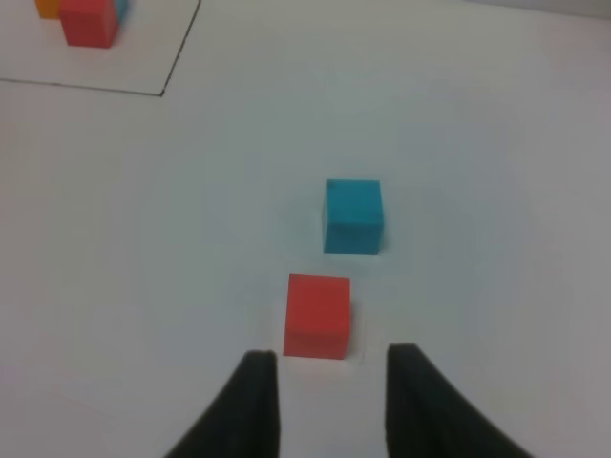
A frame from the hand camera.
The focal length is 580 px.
**Question:** Left/right offset of the blue cube @ column 354, row 215 with respect to the end effector?
Options: 3.9 cm to the right | 3.9 cm to the left
**Answer:** 3.9 cm to the right

**Question:** Advance the TCP 12 cm along its approach direction: would it remain short of the red cube @ column 317, row 314?
Options: No | Yes
**Answer:** Yes

**Question:** Forward gap along the tool axis between gripper tips and the blue cube @ column 354, row 215?
Options: 28.2 cm | 16.9 cm
**Answer:** 28.2 cm

